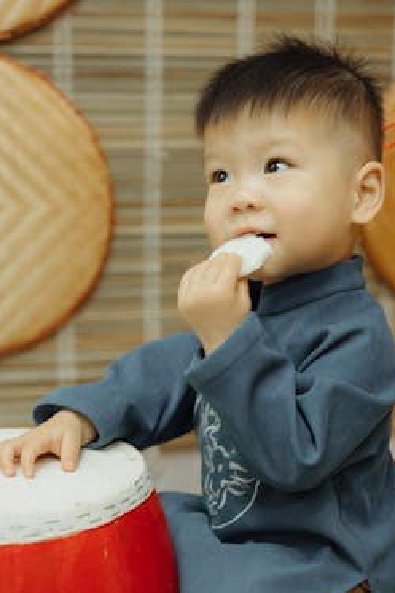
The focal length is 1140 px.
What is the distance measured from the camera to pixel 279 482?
3.05 feet

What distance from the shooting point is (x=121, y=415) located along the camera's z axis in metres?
1.08

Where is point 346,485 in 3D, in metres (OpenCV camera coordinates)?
(0.13, 0.17, 1.01)

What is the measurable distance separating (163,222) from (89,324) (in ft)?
0.62

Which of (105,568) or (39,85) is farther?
(39,85)

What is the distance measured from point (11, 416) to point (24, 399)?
1.3 inches

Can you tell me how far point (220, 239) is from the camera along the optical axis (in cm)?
103

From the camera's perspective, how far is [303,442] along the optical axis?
923 mm

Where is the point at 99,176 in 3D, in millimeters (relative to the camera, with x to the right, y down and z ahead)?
(-141, -173, 1674)

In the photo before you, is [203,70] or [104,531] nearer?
[104,531]

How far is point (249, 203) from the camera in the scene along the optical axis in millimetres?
997

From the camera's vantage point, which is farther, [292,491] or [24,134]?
[24,134]

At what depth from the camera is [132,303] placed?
174cm

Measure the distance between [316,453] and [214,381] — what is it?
106 mm

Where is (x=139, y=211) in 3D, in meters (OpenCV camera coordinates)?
(-0.09, -0.13, 1.72)

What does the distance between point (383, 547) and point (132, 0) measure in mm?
964

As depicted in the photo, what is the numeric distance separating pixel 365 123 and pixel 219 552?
410 millimetres

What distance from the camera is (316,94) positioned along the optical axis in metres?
1.02

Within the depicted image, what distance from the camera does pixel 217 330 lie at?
3.06ft

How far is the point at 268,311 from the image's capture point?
1058mm

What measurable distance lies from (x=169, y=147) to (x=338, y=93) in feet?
2.34
